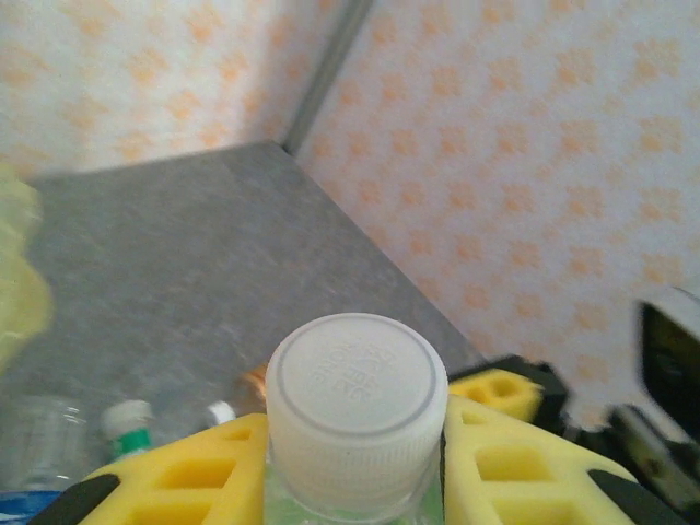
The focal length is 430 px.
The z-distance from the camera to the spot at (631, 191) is 23 in.
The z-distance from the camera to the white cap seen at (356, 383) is 3 in.
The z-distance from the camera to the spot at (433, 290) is 33 in.
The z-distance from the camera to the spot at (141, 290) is 21 in.
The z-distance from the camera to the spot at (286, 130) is 35 in.
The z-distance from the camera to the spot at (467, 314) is 32 in.
